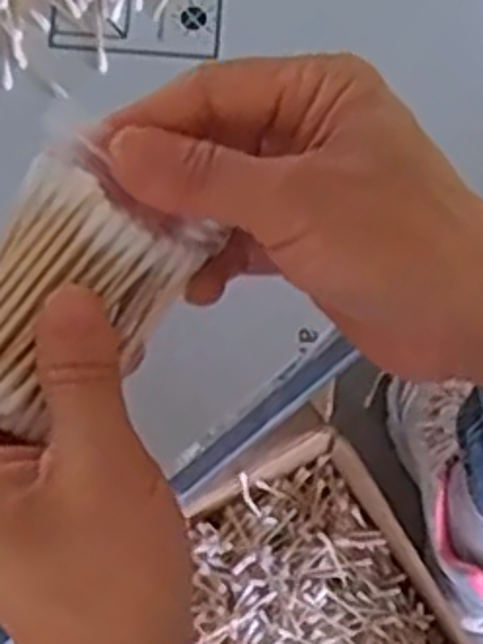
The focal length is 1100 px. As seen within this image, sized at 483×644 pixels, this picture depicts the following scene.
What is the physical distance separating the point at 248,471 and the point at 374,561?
5.24 inches

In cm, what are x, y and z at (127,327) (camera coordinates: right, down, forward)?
(-3.5, 0.2, 33.8)

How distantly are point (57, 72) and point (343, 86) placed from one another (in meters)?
0.309

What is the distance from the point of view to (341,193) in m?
0.293

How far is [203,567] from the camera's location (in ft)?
2.955

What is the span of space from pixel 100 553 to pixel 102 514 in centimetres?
1.0

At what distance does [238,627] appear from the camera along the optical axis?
0.884m

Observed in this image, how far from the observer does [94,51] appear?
0.593 meters

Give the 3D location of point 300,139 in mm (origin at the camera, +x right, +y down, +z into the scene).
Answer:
(17, -51, 315)

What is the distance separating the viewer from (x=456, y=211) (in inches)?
11.63

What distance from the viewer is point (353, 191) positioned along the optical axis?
29.2cm

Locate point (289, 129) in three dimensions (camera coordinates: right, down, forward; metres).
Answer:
(0.014, -0.055, 0.318)

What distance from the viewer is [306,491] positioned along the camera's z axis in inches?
37.57

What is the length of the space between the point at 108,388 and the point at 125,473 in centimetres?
2.4

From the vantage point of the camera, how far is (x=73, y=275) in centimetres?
31.2

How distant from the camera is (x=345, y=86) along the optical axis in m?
0.309
